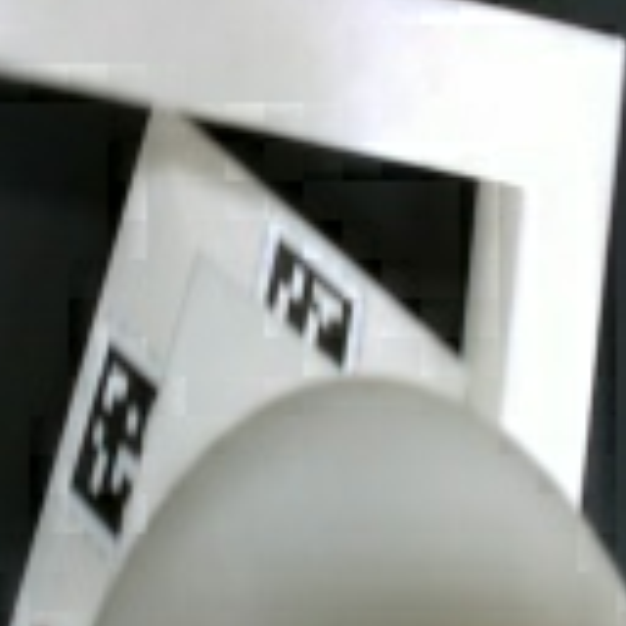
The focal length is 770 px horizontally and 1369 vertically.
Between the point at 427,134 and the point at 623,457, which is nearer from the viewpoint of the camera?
the point at 427,134

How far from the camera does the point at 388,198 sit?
19.4cm

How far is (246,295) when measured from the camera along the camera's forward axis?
6.77 inches

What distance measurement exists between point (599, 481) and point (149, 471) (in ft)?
0.390

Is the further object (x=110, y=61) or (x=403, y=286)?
(x=403, y=286)

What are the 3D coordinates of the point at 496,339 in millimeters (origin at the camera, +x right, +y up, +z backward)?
(42, -3, -178)

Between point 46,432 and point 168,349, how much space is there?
41mm

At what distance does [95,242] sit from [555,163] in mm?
108

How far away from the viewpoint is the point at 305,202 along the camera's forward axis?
192 millimetres

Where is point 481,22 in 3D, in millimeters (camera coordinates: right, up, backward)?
(36, 35, -162)

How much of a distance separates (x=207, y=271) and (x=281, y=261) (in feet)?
0.054

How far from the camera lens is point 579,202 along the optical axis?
169 mm

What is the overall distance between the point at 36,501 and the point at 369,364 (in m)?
0.086

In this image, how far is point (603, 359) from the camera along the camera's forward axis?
0.204 meters

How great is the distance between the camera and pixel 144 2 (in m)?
0.154

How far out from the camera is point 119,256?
17.4cm

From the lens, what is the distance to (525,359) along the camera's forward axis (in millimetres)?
171

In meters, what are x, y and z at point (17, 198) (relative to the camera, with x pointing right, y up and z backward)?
(-0.071, 0.015, -0.185)

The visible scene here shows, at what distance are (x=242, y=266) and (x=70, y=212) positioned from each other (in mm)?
46

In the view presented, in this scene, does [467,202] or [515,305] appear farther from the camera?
[467,202]

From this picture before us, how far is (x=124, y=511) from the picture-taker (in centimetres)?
16.3
